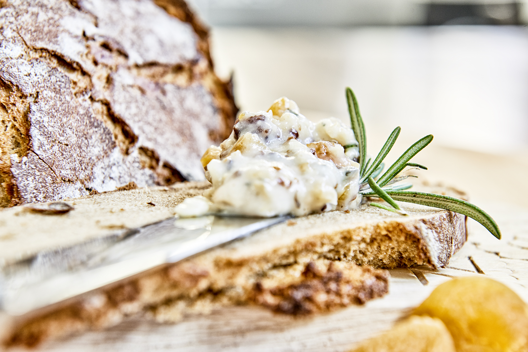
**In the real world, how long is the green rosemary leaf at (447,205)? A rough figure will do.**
0.03 m

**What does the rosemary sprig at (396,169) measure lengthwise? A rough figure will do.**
0.05 m

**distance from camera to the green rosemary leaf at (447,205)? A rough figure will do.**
0.10 m

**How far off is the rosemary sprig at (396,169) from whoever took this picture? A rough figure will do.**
0.11 m

